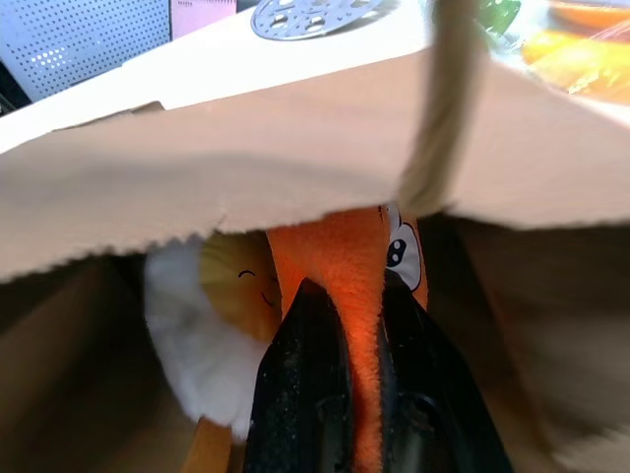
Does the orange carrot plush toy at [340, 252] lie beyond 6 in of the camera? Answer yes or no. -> No.
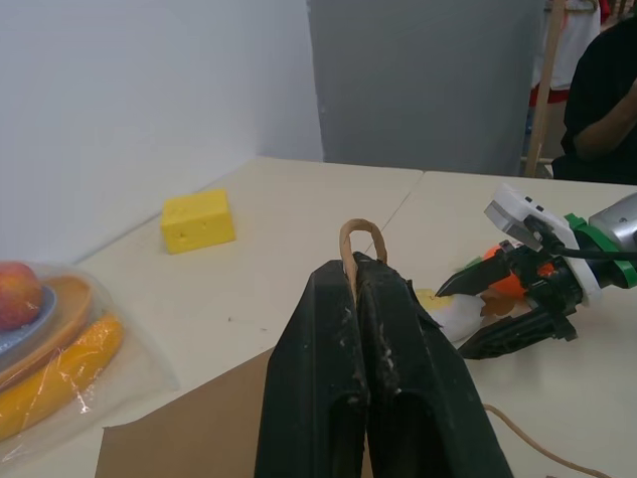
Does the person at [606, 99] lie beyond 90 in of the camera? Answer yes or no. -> No.
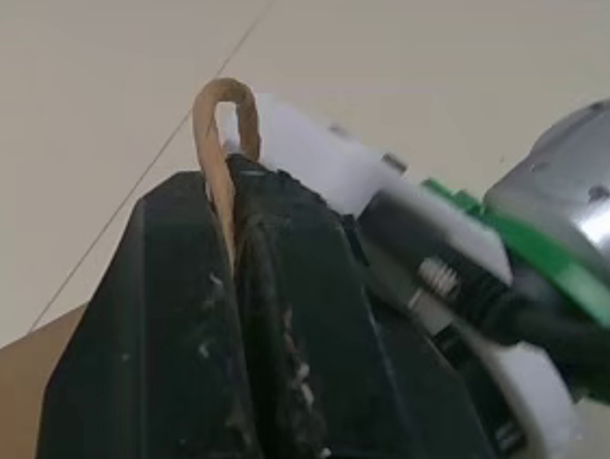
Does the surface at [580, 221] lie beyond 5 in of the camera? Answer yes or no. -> Yes.
